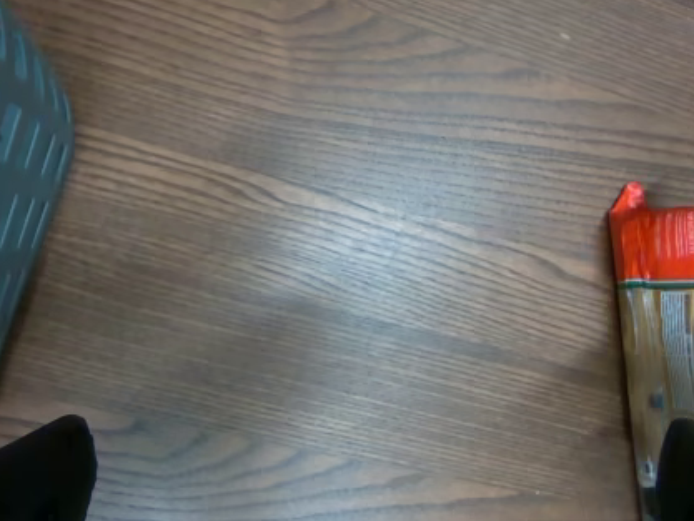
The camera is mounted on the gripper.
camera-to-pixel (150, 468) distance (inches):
13.1
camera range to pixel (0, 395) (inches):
12.7
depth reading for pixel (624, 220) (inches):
14.0
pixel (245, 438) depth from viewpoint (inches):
13.4
